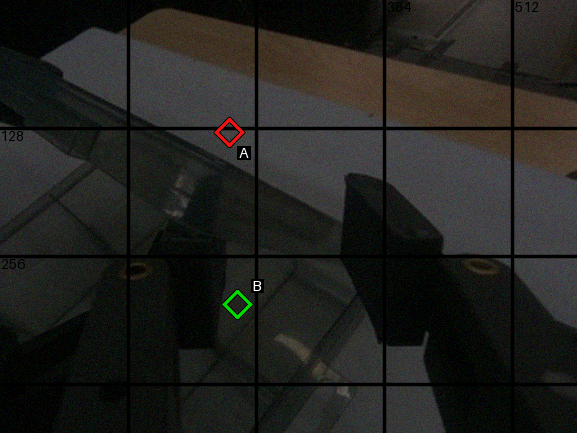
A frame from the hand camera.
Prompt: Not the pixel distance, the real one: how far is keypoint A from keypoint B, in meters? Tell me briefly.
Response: Keypoint A and keypoint B are 0.163 m apart.

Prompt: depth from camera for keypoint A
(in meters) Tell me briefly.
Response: Keypoint A appears at a camera distance of 0.313 m.

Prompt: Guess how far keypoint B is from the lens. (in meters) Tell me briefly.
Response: From the lens, keypoint B is about 0.195 m away.

